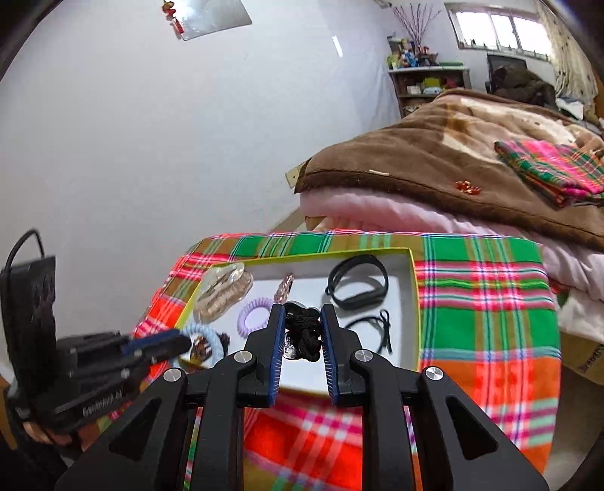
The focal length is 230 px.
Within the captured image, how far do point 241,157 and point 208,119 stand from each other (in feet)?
0.818

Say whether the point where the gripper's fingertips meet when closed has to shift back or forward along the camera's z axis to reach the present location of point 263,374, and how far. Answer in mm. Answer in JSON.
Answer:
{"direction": "back", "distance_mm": 56}

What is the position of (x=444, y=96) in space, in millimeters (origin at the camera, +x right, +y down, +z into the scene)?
(870, -946, 959)

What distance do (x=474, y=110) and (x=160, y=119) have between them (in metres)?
1.274

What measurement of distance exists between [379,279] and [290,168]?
108.6cm

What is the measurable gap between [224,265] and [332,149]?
1.222 ft

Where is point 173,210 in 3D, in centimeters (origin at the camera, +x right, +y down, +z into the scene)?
(-53.9, -18.0, 87.4)

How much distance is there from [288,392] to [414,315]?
0.135m

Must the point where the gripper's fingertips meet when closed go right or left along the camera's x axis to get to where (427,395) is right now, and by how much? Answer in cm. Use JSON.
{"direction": "right", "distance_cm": 4.0}

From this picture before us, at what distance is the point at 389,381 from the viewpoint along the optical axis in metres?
0.063

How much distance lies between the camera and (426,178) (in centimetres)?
37.7

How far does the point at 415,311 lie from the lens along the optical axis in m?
0.183

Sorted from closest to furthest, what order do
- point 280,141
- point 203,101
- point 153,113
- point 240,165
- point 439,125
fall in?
point 439,125 → point 153,113 → point 203,101 → point 240,165 → point 280,141

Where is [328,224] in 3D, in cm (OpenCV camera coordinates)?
(6.1, -6.1, 50.0)

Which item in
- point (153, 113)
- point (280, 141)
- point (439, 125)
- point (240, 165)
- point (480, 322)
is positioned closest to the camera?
point (480, 322)

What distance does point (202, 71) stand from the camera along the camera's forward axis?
73.2cm

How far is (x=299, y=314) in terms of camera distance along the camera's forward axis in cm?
11.7

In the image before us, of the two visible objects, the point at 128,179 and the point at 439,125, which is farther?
the point at 128,179

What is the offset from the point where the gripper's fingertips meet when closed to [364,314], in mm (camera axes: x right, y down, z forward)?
(64, 26, 94)

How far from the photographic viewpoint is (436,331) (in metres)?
0.180

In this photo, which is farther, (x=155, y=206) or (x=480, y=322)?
(x=155, y=206)

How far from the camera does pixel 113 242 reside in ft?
2.353

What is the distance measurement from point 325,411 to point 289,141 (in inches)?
48.59

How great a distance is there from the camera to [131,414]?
0.043m

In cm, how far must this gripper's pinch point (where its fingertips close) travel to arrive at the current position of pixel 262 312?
15.7

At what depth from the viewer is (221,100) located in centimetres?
84.8
